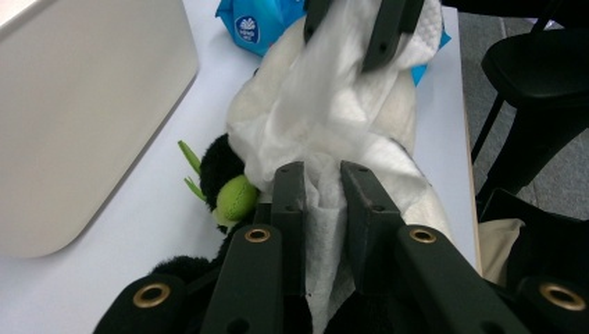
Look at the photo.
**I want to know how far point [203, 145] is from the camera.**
11.1 inches

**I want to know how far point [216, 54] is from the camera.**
13.8 inches

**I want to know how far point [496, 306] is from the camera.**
1.9 inches

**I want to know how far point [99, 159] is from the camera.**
9.0 inches

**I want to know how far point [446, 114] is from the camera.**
11.7 inches

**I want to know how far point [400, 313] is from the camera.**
2.7 inches

